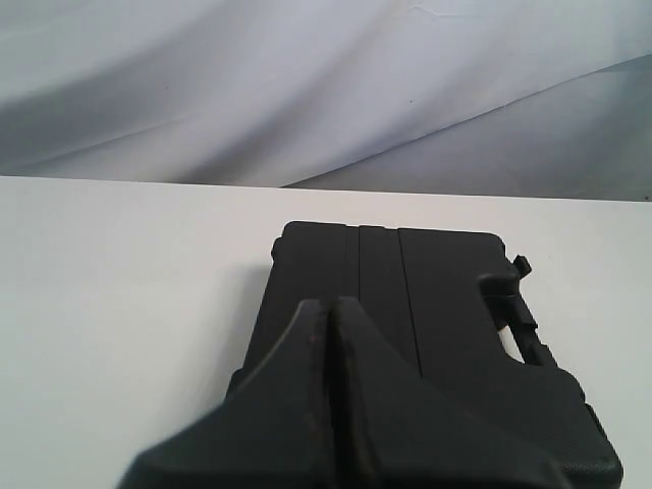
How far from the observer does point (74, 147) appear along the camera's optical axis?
0.95 meters

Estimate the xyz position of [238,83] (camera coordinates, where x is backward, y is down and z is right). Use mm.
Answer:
(-900, -249, -153)

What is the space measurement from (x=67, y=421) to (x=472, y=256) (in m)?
0.34

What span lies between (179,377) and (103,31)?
705mm

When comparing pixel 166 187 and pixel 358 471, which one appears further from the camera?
pixel 166 187

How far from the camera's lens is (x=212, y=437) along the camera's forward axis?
0.06 meters

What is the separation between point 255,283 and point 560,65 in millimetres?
729

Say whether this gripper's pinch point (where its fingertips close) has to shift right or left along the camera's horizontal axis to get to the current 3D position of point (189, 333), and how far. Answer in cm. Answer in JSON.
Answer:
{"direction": "left", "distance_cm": 11.5}

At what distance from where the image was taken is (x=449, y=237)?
0.48 m

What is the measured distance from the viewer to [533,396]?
30.4 cm

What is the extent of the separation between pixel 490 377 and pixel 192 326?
24.8cm

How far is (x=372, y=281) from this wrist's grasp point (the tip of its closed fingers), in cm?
28.3

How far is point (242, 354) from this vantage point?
1.335 ft

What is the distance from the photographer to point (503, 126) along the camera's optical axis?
955 millimetres

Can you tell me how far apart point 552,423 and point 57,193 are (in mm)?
627

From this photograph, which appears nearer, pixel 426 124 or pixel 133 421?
pixel 133 421

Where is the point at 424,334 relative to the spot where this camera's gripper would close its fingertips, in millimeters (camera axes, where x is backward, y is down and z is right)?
(-224, 45, 67)

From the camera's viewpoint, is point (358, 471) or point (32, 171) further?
point (32, 171)

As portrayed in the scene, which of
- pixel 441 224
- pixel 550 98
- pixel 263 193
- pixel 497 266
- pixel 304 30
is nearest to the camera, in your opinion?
pixel 497 266

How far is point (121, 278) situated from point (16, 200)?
25.3cm

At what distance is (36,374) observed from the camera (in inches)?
14.91

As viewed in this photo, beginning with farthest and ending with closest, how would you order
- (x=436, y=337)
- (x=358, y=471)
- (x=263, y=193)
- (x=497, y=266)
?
(x=263, y=193), (x=497, y=266), (x=436, y=337), (x=358, y=471)

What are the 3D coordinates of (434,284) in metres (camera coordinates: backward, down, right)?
(-0.401, 0.050, 0.088)

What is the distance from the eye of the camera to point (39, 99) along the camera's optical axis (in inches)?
35.46

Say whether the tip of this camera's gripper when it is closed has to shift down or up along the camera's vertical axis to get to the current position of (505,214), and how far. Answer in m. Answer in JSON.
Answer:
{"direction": "up", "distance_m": 0.042}

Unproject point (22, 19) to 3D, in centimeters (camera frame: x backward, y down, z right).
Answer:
(-86.2, -34.4, -51.3)

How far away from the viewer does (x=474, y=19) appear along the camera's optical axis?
874 mm
